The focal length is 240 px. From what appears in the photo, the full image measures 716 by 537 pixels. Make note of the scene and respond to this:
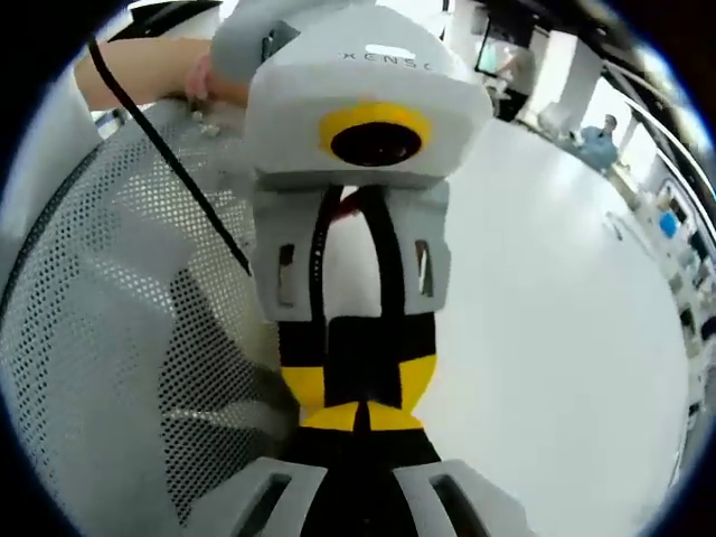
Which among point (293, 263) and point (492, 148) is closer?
point (293, 263)

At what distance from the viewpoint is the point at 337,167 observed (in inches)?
2.70

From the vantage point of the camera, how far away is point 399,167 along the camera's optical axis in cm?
6.9

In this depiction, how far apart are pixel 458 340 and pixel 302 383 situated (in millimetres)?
113

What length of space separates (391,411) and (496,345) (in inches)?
4.45

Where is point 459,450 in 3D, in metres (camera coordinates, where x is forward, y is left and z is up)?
(0.119, -0.067, -0.109)

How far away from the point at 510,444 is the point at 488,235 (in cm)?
19.6

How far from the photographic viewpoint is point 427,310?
0.11 meters

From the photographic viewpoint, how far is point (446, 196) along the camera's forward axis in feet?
0.31

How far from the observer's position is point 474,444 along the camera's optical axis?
0.12m

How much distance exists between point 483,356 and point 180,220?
0.25 metres

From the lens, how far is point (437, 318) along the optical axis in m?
0.17

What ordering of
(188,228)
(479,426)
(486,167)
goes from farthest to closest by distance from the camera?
(486,167), (188,228), (479,426)

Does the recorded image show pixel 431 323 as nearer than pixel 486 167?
Yes

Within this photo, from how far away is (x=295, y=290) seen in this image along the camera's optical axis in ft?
0.32

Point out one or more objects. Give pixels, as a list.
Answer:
- black cable (179, 168)

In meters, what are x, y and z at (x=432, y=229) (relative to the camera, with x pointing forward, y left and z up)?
(0.098, -0.032, 0.025)

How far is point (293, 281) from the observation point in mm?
95
